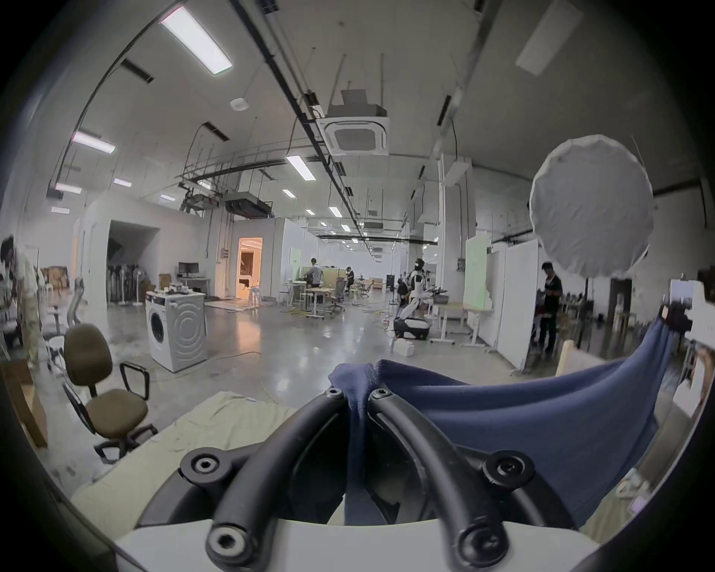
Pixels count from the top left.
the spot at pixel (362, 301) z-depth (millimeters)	7125
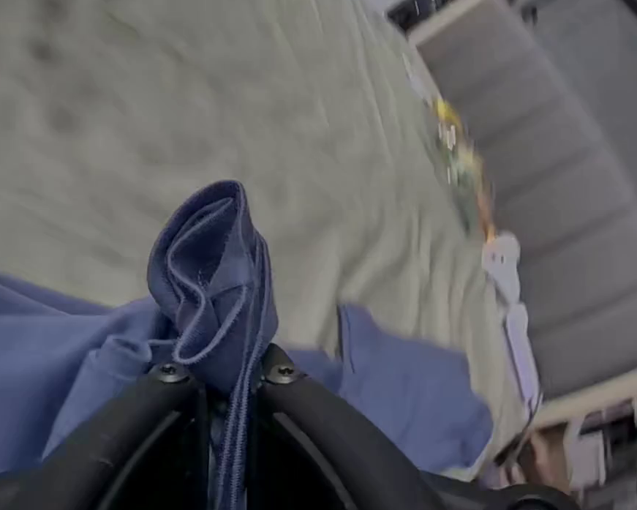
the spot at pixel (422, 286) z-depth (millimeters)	482
